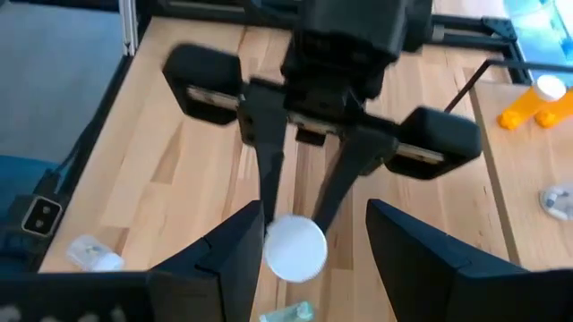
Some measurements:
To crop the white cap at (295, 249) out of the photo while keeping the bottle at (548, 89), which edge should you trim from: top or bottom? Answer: bottom
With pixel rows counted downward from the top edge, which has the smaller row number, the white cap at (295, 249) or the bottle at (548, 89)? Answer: the bottle
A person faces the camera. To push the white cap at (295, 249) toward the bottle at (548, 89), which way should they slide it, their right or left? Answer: left
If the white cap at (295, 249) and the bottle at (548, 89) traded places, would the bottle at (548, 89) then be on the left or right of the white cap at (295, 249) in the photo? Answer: left
